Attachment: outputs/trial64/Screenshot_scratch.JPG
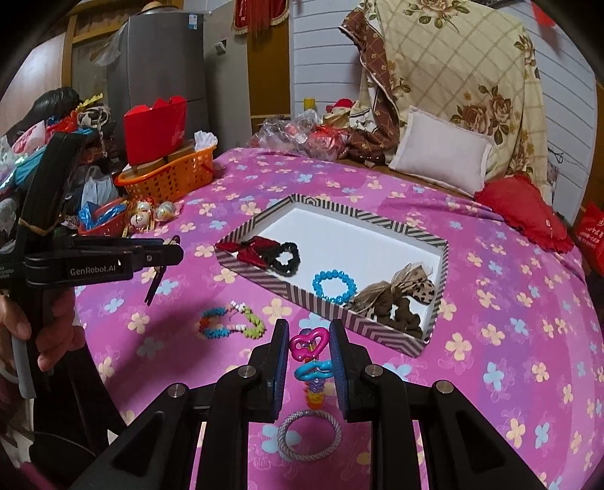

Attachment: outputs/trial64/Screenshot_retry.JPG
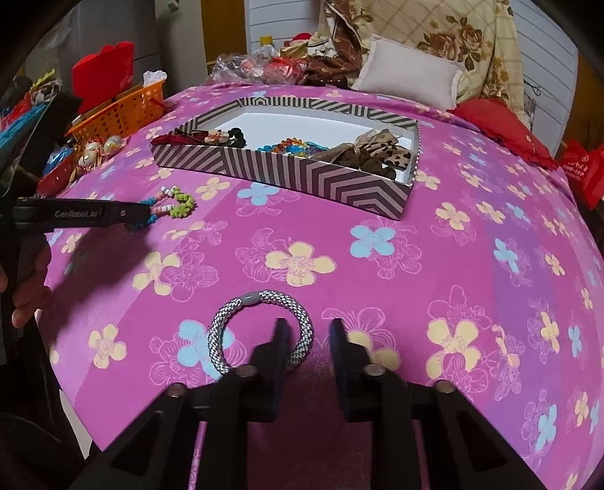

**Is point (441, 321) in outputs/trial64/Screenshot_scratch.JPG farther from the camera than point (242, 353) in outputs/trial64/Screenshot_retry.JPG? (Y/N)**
Y

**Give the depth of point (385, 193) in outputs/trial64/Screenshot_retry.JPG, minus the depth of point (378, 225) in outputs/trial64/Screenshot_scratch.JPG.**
-9.7 in

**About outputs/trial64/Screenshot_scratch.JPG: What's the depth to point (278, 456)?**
6.4 in

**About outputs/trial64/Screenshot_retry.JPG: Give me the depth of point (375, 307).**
5.4 in

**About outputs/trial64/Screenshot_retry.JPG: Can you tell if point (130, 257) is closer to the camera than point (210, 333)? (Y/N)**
N

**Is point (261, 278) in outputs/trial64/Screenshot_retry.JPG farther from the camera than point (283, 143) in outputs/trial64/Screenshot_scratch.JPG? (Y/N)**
N

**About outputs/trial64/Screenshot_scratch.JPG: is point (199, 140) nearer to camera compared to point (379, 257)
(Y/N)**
N

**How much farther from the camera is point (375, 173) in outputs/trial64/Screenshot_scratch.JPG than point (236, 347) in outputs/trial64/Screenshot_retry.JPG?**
22.7 in

